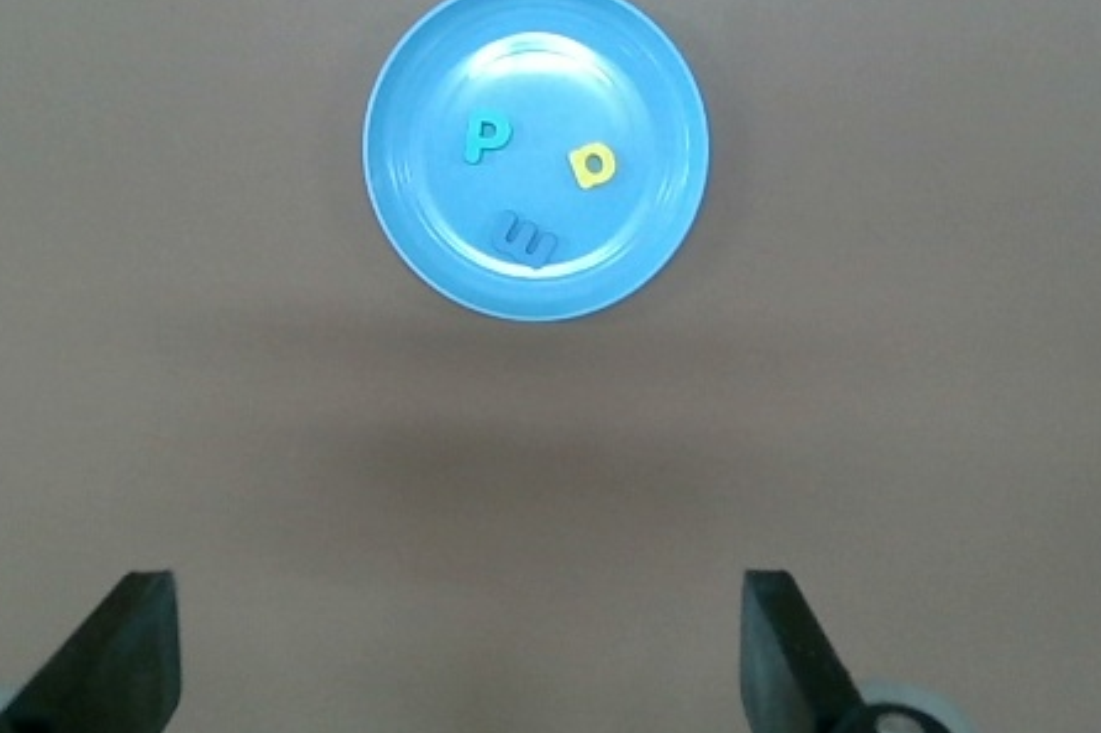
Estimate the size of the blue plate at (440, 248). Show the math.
True size: about 19.7 cm
Edges: (413, 25), (657, 270)
Size in the image = sqrt((657 - 413)^2 + (270 - 25)^2) = 346 px
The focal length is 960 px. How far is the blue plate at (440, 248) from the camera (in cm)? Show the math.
Depth = focal length * true size / size in the image = 960 * 19.7 / 346 = 54.7 cm
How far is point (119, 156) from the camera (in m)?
0.577
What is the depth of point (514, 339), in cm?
58.5
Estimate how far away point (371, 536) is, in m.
0.604
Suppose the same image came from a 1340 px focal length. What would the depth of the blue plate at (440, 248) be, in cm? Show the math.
Depth = focal length * true size / size in the image = 1340 * 19.7 / 346 = 76.3 cm
